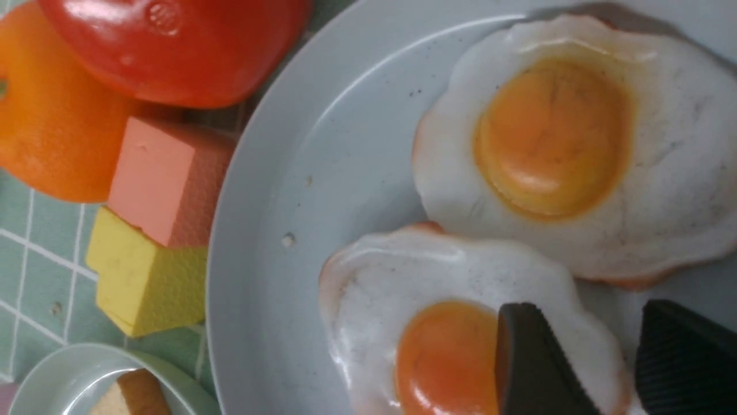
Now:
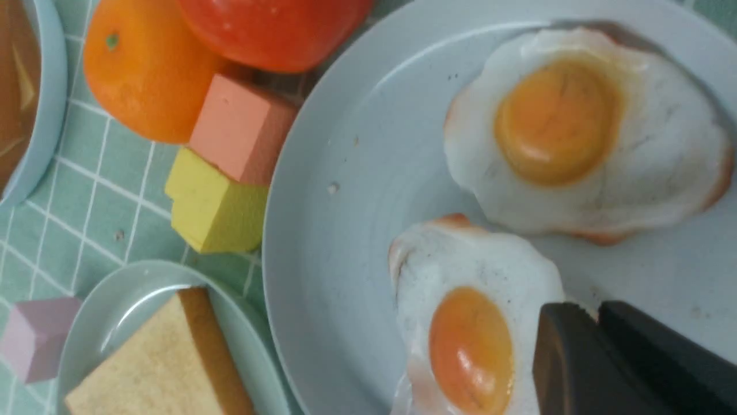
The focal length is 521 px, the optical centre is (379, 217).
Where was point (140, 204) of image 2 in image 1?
[76, 271]
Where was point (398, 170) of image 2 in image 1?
[362, 212]
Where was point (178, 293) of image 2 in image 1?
[118, 381]
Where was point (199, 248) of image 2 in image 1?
[130, 330]
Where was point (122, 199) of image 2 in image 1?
[56, 266]
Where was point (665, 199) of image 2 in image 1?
[705, 224]
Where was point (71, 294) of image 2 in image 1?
[10, 379]
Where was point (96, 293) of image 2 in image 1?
[29, 385]
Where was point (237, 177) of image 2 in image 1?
[164, 242]
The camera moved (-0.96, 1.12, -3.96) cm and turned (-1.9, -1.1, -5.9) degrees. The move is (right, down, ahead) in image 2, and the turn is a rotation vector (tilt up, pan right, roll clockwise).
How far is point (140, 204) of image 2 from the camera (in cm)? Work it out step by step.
Same point in image 1: (76, 271)
Lens distortion: small
With the camera's turn undone = (76, 271) rotated by (1.9, 1.1, 5.9) degrees = (87, 223)
Shift in x = 87 - 140 = -53 px
Pixels from centre = 87 - 379 = -292 px
Depth = (focal length × move right - pixels from centre × move ahead) / shift = (521 × (-0.96) - (-292) × (-3.96)) / (-53) = (-500.16 - 1156.32) / (-53) = -1656.48 / (-53) = 31.3 cm
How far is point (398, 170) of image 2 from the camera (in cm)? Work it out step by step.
Same point in image 1: (362, 212)
Lens distortion: small
With the camera's turn undone = (362, 212) rotated by (1.9, 1.1, 5.9) degrees = (373, 194)
Shift in x = 373 - 398 = -25 px
Pixels from centre = 373 - 379 = -6 px
Depth = (focal length × move right - pixels from centre × move ahead) / shift = (521 × (-0.96) - (-6) × (-3.96)) / (-25) = (-500.16 - 23.76) / (-25) = -523.92 / (-25) = 21.0 cm
